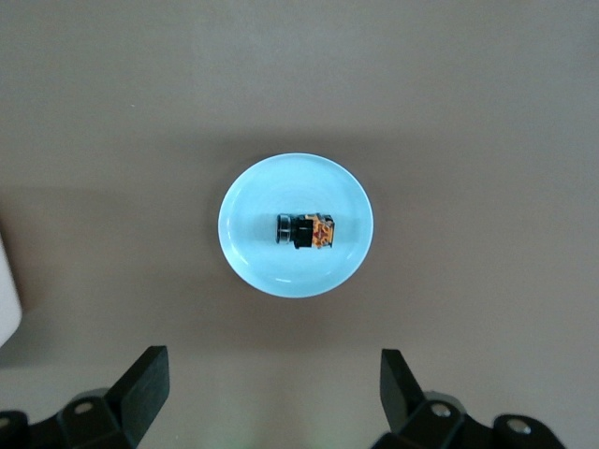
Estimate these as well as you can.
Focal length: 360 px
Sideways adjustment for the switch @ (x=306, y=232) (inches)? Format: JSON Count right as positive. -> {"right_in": 0.7}
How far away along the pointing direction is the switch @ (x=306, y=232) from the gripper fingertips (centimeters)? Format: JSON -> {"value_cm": 26.8}
